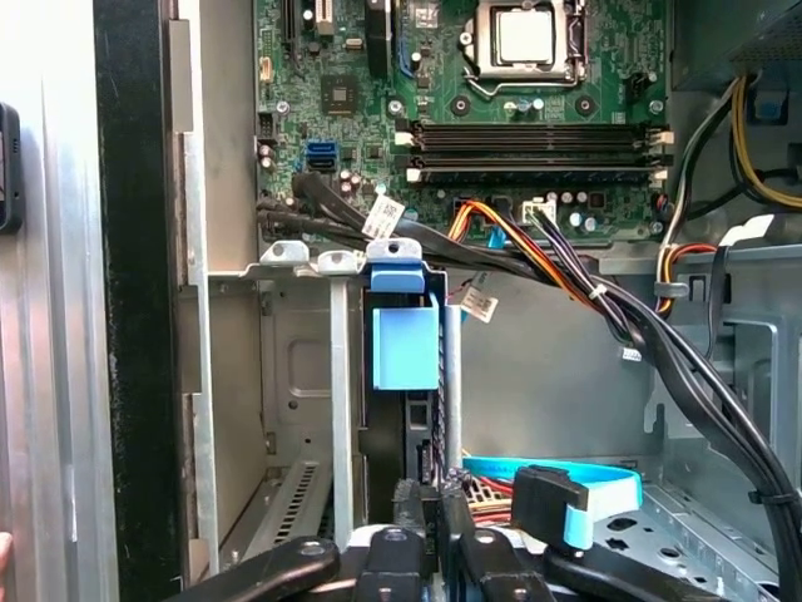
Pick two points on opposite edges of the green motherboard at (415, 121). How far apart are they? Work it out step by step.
True size ≈ 24.1 cm
Opposite edges: (261, 121), (666, 121)
Size in pixels = 666 − 261 = 405 px
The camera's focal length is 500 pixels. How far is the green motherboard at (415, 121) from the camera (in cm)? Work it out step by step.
Distance from the camera = focal length × true size ÷ size in pixels = 500 × 24.1 ÷ 405 = 29.8 cm
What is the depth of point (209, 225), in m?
0.207
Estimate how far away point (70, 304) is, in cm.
30.8
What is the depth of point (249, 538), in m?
0.214
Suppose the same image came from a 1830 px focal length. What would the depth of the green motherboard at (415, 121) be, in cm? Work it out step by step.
Distance from the camera = focal length × true size ÷ size in pixels = 1830 × 24.1 ÷ 405 = 108.9 cm
